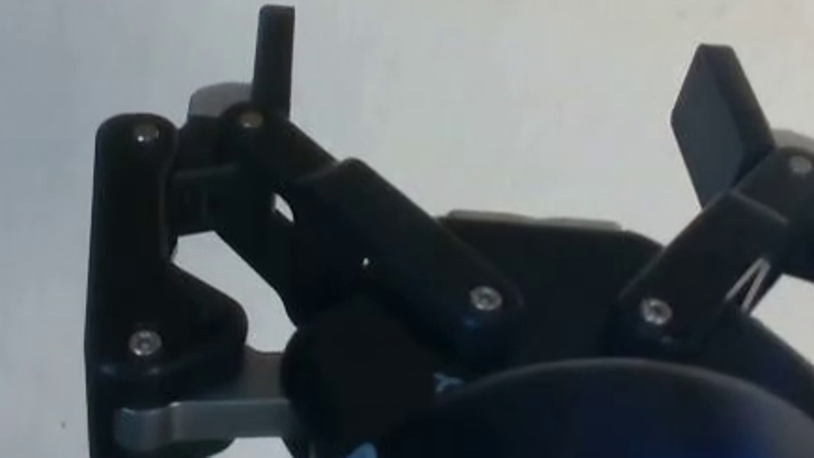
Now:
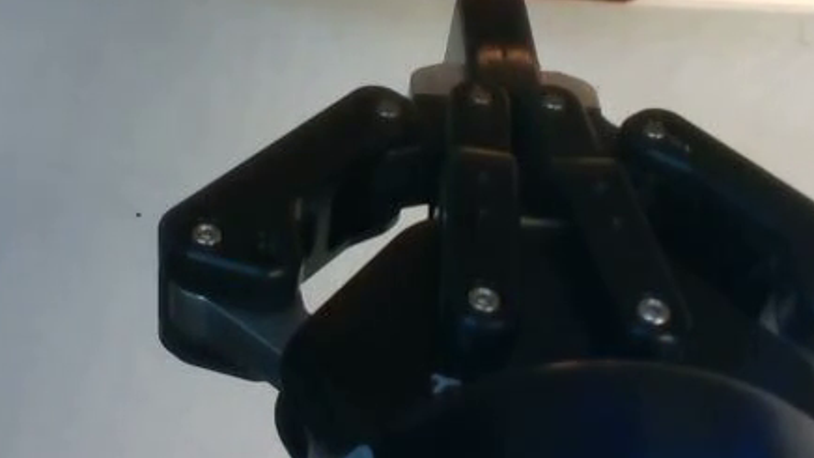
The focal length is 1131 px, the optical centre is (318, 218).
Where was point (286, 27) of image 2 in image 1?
out of view
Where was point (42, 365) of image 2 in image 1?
out of view
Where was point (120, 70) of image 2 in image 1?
out of view
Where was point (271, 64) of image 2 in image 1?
out of view
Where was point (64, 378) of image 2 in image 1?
out of view
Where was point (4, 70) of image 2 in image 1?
out of view
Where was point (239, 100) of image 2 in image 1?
out of view
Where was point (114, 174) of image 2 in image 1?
out of view
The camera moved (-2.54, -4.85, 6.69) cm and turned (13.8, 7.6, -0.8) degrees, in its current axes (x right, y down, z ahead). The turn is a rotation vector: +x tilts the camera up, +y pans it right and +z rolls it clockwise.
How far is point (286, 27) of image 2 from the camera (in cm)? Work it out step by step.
Match in image 1: out of view, so can't triangulate
Estimated depth: about 39.4 cm
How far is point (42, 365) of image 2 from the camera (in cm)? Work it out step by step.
Match in image 1: out of view, so can't triangulate
Estimated depth: about 44.4 cm
